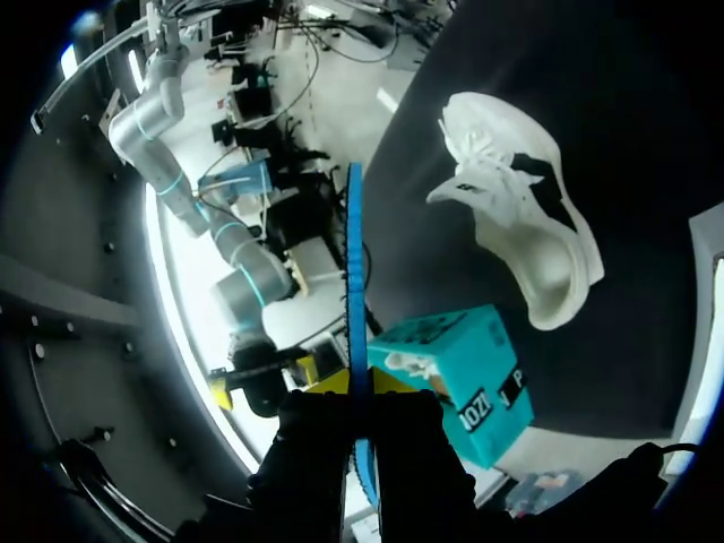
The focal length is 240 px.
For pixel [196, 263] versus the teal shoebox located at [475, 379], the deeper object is pixel [196, 263].
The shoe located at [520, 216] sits 167 mm from the camera.
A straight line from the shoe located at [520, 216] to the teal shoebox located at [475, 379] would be 266 mm long.
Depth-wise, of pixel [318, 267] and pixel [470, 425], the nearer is pixel [470, 425].
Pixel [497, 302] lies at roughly 366 mm from the camera.
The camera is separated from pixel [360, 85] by 1398 mm.
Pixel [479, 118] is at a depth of 196 mm.
